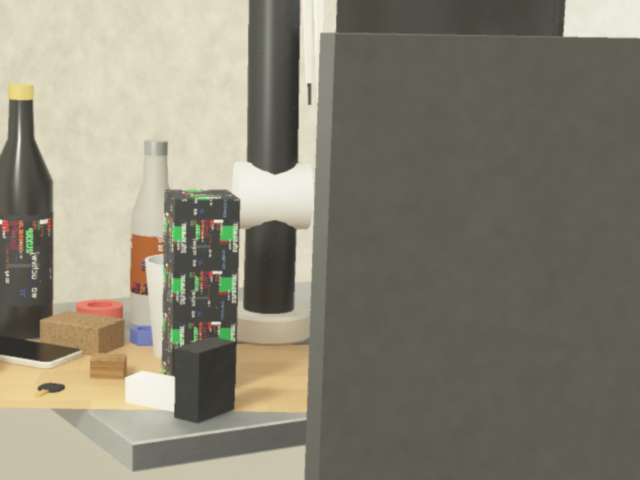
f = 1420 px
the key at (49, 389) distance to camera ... 148 centimeters
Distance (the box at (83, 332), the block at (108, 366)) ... 11 centimeters
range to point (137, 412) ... 143 centimeters
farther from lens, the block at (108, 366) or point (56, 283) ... point (56, 283)
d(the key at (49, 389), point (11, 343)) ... 18 centimeters
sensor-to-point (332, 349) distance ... 100 centimeters
